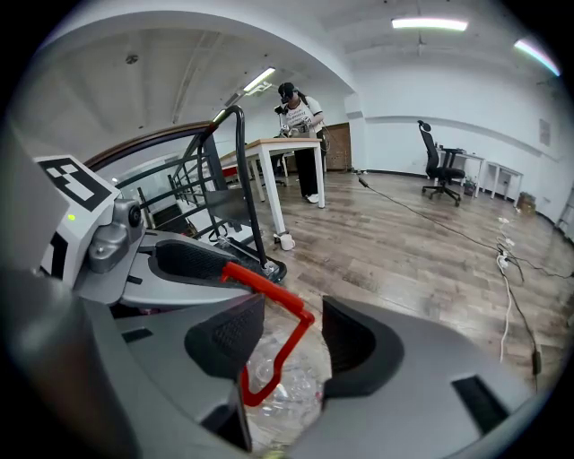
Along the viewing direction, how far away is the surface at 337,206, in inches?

59.4 inches

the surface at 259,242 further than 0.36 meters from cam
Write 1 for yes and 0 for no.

1

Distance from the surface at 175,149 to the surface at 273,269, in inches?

262.9 inches

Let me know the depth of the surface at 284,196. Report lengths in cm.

224.6 centimeters

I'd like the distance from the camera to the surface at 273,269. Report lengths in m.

0.558 meters

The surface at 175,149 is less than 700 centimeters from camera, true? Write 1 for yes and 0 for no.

1

